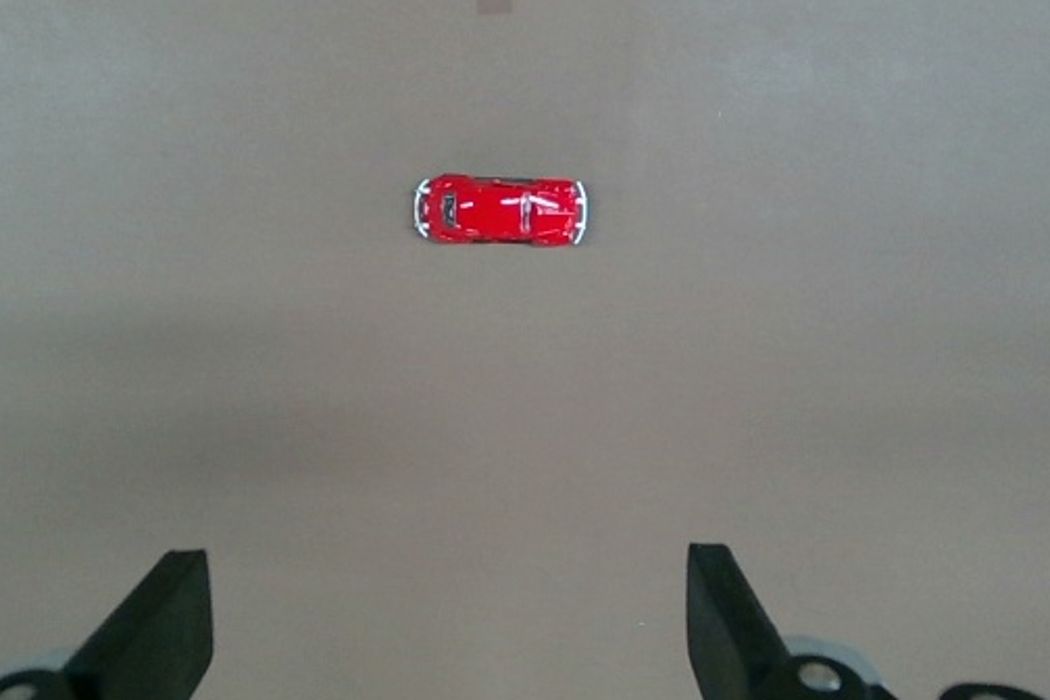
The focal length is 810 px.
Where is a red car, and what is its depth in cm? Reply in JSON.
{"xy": [459, 207], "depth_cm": 54.4}
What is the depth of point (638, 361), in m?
0.58
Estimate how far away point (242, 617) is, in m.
0.60
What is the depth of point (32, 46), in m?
0.55
